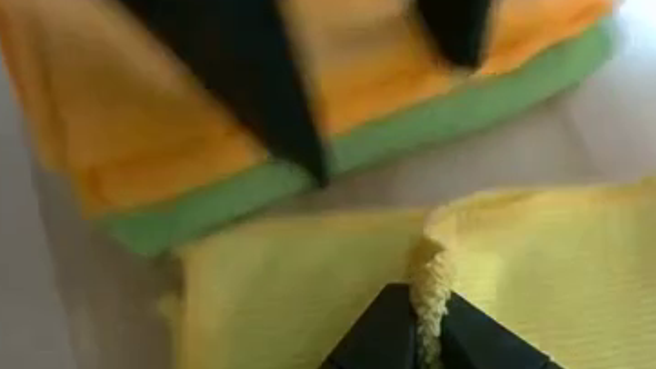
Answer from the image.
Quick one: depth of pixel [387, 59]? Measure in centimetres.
14.2 cm.
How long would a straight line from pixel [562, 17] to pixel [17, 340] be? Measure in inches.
6.0 in.
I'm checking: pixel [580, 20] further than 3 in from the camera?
Yes.
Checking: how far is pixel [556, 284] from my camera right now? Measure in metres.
0.134 m.
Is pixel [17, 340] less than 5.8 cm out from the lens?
No.
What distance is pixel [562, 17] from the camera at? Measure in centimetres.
15.4 cm.
